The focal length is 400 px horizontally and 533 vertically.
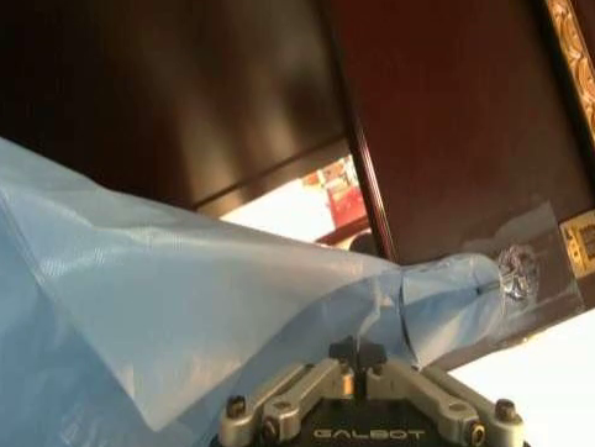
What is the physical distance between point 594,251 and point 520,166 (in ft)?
0.20

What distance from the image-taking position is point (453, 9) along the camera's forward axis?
0.875 ft

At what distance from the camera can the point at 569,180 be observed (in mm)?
245

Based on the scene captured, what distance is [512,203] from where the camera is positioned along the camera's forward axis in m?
0.25

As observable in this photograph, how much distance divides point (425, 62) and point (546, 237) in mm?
118

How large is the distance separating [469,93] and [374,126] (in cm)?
6.6

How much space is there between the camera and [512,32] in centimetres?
25.9

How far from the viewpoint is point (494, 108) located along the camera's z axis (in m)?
0.26

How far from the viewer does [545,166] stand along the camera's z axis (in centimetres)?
24.9

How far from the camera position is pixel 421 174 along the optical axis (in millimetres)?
261

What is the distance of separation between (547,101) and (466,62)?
0.06 meters

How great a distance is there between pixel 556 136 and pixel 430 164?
0.08 meters

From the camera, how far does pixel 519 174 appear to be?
25.1 cm

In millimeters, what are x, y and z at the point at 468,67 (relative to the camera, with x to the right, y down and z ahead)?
(116, -80, 262)

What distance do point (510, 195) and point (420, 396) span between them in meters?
0.15

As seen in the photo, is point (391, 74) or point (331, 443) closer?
point (331, 443)

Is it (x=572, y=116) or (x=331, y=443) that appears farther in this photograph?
(x=572, y=116)

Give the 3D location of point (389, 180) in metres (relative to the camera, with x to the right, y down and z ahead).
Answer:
(0.061, -0.021, 0.263)

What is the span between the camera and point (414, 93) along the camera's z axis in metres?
0.27

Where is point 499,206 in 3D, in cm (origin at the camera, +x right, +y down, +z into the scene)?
(13.2, -0.8, 25.1)
